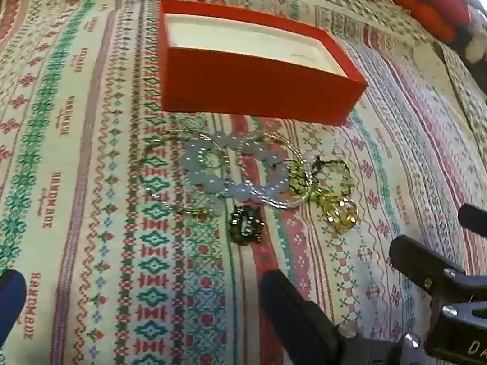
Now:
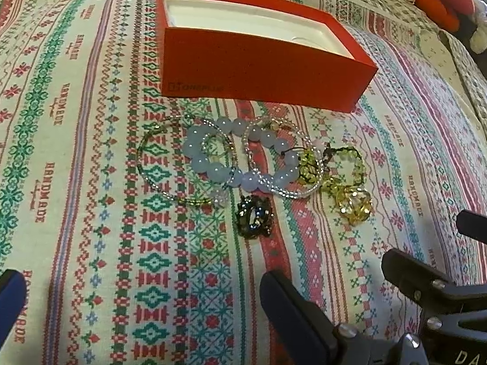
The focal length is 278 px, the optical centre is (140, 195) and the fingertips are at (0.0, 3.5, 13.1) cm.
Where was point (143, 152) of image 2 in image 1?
[144, 164]
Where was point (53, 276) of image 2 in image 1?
[61, 278]
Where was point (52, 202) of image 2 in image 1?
[59, 209]
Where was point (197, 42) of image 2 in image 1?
[196, 61]
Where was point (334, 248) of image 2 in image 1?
[321, 255]
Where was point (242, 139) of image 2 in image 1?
[236, 152]
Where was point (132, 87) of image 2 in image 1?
[134, 101]
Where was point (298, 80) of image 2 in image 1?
[291, 95]
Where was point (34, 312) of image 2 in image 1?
[42, 311]
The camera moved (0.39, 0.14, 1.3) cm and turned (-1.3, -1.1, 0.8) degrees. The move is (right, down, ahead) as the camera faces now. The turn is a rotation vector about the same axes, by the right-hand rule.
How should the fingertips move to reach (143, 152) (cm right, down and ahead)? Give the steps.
Same point in image 1: (144, 164)
Lens distortion: small
Corrected for the turn = (144, 164) rotated by (1.3, 1.1, -0.8) degrees = (149, 157)
Disparity in x = 149 - 143 = 6 px, too small to triangulate
Estimated depth: about 16.7 cm
Right of the camera = (x - centre x) * depth / focal length = (143 - 140) * 16.7 / 278 = 0.2 cm
Down from the camera = (y - centre y) * depth / focal length = (152 - 195) * 16.7 / 278 = -2.6 cm
Offset = (right, down, depth) - fingertips = (0.2, -2.6, 16.7) - (0.0, 3.5, 13.1) = (0.2, -6.1, 3.6) cm
Would the fingertips close on that exact spot? no
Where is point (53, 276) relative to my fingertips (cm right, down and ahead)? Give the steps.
Same point in image 1: (61, 278)
Lens distortion: small
Corrected for the turn = (61, 278) rotated by (1.3, 1.1, -0.8) degrees = (68, 272)
Disparity in x = 68 - 53 = 15 px
Pixels from centre = 68 - 140 = -72 px
Depth = (focal length * move right - pixels from centre * move ahead) / disparity = (278 * 0.39 - (-72) * 1.3) / 15 = (108.42 - (-93.6)) / 15 = 202.02 / 15 = 13.5 cm
Right of the camera: about -4.5 cm
Down from the camera: about 4.2 cm
Offset = (right, down, depth) - fingertips = (-4.5, 4.2, 13.5) - (0.0, 3.5, 13.1) = (-4.5, 0.7, 0.4) cm
Would the fingertips close on that exact spot? maybe
